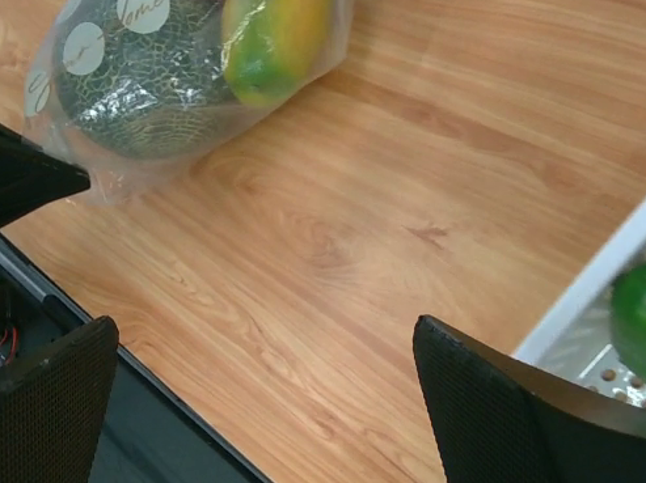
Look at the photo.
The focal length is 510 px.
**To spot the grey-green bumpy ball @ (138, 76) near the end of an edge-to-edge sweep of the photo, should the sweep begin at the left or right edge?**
right

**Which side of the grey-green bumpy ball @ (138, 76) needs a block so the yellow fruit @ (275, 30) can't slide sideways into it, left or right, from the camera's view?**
right

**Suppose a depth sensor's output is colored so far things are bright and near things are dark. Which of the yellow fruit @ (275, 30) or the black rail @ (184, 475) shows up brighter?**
the black rail

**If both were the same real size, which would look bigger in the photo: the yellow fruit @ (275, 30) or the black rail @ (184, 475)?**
the yellow fruit

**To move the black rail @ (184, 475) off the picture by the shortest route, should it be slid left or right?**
left

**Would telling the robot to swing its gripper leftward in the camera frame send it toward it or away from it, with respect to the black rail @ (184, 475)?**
toward it

